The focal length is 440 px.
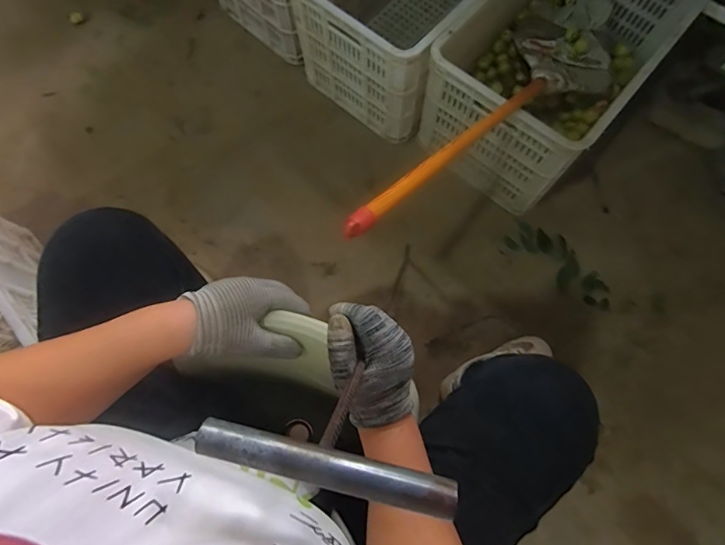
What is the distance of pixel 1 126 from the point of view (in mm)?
1151

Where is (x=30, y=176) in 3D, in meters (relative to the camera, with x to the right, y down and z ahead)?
(-0.843, -0.244, 1.114)

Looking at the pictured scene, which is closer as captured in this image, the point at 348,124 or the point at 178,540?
the point at 178,540

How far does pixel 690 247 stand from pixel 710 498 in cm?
58.5

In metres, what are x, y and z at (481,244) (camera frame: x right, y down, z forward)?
(0.290, -0.069, 1.066)

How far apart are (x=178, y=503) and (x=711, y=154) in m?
1.357

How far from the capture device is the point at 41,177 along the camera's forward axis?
3.644ft

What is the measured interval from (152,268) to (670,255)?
117.2 centimetres

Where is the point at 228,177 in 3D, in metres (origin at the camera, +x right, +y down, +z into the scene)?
(-0.338, -0.238, 1.104)

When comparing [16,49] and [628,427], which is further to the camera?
[16,49]

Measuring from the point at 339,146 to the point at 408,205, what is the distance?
0.225 m

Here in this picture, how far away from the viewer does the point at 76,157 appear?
3.671 ft

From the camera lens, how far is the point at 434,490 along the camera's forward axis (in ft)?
0.745

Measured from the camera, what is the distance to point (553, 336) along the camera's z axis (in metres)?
0.976

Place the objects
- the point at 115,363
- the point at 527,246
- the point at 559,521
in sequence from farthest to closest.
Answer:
the point at 527,246
the point at 559,521
the point at 115,363

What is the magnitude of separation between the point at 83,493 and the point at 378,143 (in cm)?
90.9

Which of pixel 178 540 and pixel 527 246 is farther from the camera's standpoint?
pixel 527 246

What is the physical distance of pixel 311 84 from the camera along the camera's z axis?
1.167 metres

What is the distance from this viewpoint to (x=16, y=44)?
3.951 feet

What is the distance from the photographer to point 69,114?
3.777 ft

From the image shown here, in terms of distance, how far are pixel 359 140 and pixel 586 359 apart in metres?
0.711

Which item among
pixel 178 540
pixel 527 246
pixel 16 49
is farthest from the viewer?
pixel 16 49

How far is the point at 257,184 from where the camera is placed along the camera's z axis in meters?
1.085
